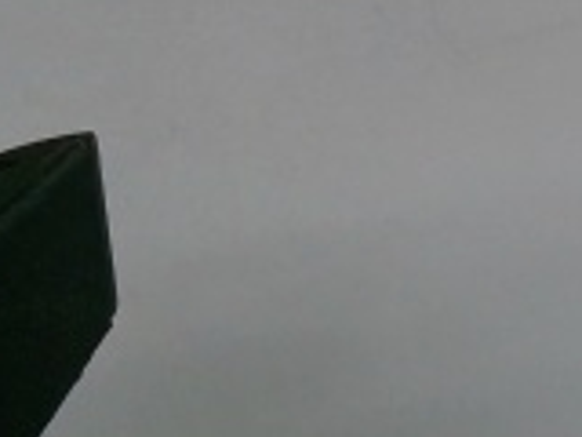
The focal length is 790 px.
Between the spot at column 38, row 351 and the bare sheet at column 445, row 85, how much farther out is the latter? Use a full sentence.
The bare sheet at column 445, row 85 sits deeper in the scene than the spot at column 38, row 351, by 18.3cm.
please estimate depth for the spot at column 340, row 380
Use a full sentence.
The distance from the camera to the spot at column 340, row 380 is 21.3cm.
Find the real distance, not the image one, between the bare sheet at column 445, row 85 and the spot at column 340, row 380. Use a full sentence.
The distance of the bare sheet at column 445, row 85 from the spot at column 340, row 380 is about 10.9cm.
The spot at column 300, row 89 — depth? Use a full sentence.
The distance from the camera to the spot at column 300, row 89 is 26.2cm.
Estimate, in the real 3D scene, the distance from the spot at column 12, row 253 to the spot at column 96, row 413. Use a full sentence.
The spot at column 12, row 253 and the spot at column 96, row 413 are 14.0cm apart.
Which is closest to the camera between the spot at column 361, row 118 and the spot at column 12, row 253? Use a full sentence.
Of the spot at column 361, row 118 and the spot at column 12, row 253, the one in front from the camera's view is the spot at column 12, row 253.
